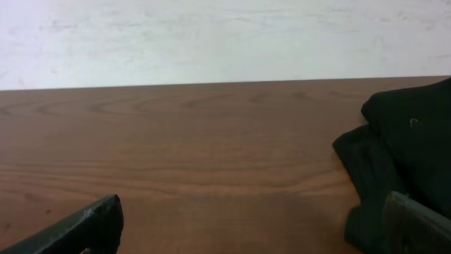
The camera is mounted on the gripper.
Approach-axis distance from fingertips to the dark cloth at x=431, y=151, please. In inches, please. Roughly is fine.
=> 7 in
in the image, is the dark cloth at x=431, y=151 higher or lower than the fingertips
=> higher
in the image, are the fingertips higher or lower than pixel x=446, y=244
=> higher
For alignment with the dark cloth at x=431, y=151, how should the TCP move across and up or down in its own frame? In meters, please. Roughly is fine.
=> right: 0.20 m; down: 0.08 m
